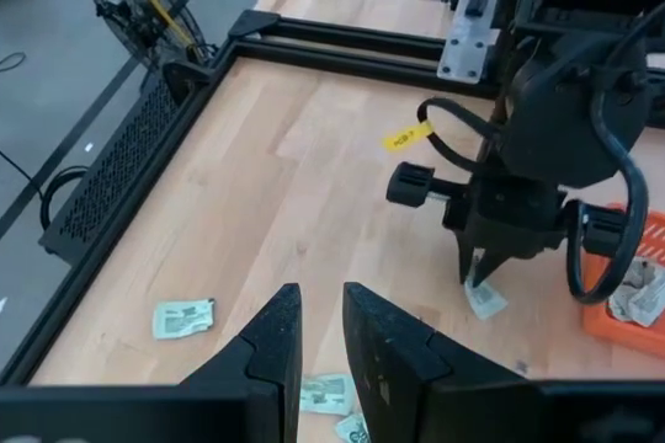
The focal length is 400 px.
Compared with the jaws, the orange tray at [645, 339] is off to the right.
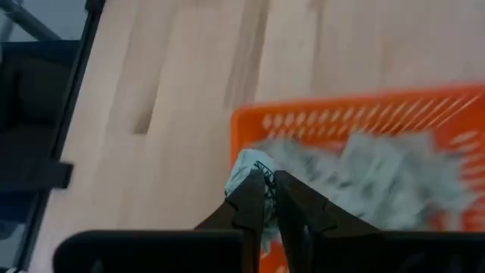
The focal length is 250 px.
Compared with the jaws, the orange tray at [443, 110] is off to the right.
